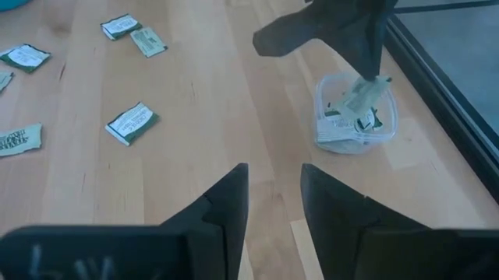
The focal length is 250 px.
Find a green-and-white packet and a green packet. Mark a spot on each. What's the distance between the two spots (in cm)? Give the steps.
Green-and-white packet: pixel (19, 140), depth: about 27.6 cm
Green packet: pixel (137, 119), depth: about 29.7 cm
Offset in the image plane: about 12.4 cm
Depth offset = 29.7 - 27.6 = 2.1 cm
Straight-line distance = sqrt(offset in the image plane^2 + depth offset^2) = sqrt(12.4^2 + 2.1^2) = 12.6 cm
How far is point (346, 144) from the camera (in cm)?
28.0
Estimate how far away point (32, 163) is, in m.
0.263
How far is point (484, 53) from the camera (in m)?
1.859
